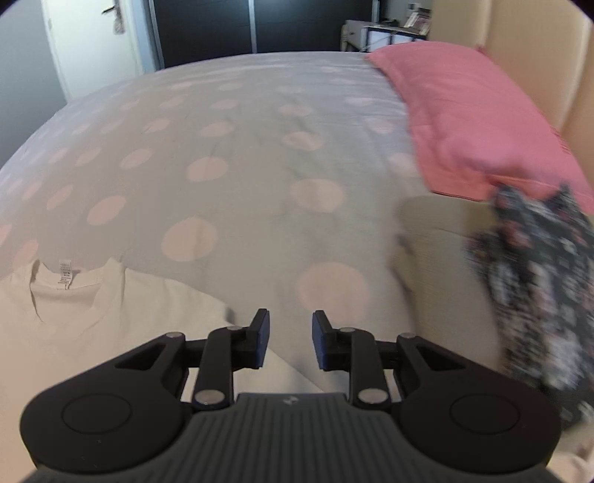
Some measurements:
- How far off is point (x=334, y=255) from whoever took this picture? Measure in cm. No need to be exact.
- Around 31 centimeters
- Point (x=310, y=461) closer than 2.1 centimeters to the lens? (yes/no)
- No
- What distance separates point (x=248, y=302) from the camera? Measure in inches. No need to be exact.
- Around 11 inches
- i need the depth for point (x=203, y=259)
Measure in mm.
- Around 307 millimeters
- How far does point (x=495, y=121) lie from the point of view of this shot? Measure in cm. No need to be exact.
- Around 39 centimeters
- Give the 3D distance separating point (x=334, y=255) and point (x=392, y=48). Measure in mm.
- Around 849 millimeters
